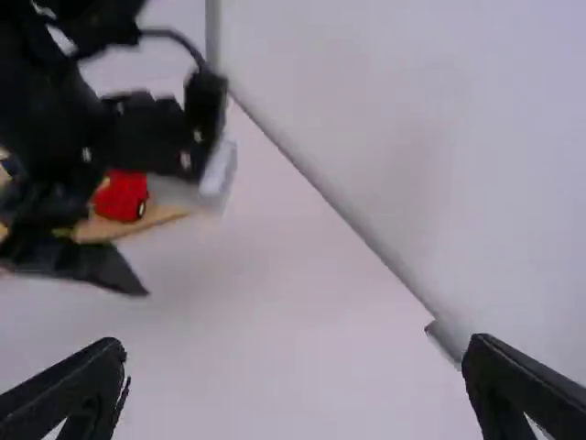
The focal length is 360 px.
**Say how far pixel (548, 303) is from pixel (406, 278). Give it in millimeters.**
Between pixel (548, 303) and pixel (406, 278), the distance is 191 mm.

**Pixel (87, 96) vs pixel (406, 278): is the first one nearer the camera?**
Yes.

**Tell me: pixel (88, 236) or pixel (548, 303), which is nearer the camera?**
Checking pixel (88, 236) against pixel (548, 303), the one with less depth is pixel (548, 303).

**Give me the range from the camera to pixel (285, 399). Give it in millimeters.**
The depth of pixel (285, 399) is 388 mm.

**What's the range from the camera to pixel (462, 407)? Give it in millimeters.**
From the viewpoint of this photo, pixel (462, 407) is 415 mm away.

**Pixel (462, 262) — depth? Give it in millimeters.**
Pixel (462, 262) lies at roughly 456 mm from the camera.

